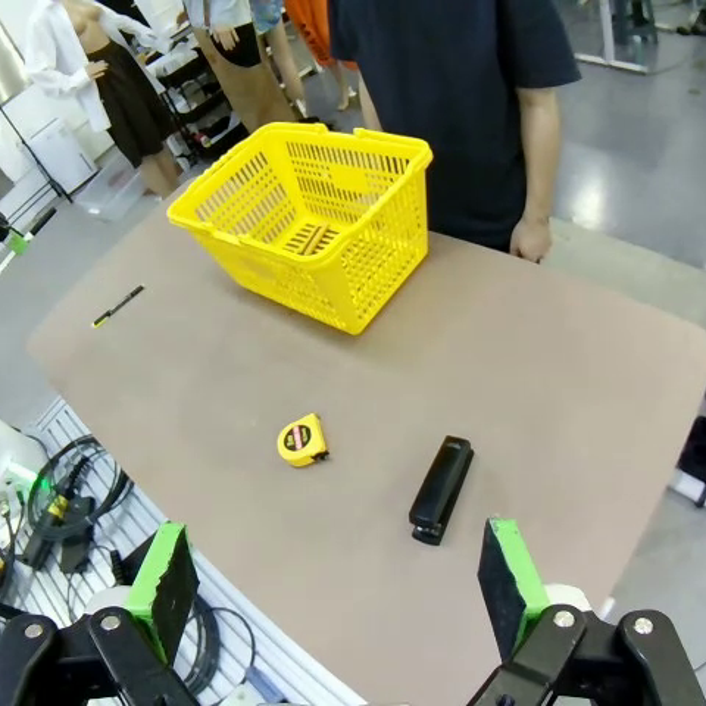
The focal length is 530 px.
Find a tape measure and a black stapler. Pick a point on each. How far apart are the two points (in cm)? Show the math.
Tape measure: at (302, 441), depth: about 66.1 cm
Black stapler: at (436, 500), depth: about 54.2 cm
Offset in the image plane: about 15.3 cm
Depth offset = 66.1 - 54.2 = 11.9 cm
Distance = sqrt(offset in the image plane^2 + depth offset^2) = sqrt(15.3^2 + 11.9^2) = 19.4 cm
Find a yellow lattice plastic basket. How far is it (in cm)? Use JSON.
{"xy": [311, 214], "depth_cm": 94.4}
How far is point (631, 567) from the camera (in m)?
1.207
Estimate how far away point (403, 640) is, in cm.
49.9
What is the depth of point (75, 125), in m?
3.651
